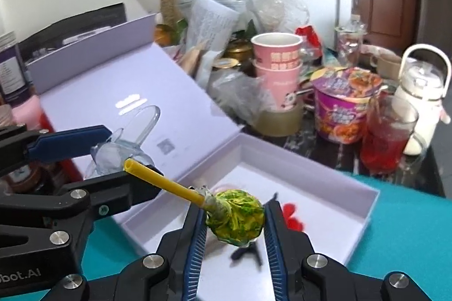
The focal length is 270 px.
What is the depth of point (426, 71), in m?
0.368
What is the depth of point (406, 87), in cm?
39.0
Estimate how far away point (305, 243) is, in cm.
8.7
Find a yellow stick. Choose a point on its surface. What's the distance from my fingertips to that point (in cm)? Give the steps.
Where the fingertips would meet: at (236, 212), depth: about 12.9 cm
Yellow stick: at (133, 167), depth: about 8.8 cm
Ahead = object depth - fingertip depth = 8.8 - 12.9 = -4.1 cm
Right of the fingertips: about -3.5 cm
Down from the fingertips: about -2.6 cm
Distance = sqrt(ahead^2 + right^2 + down^2) = sqrt((-4.1)^2 + (-3.5)^2 + (-2.6)^2) = 6.0 cm
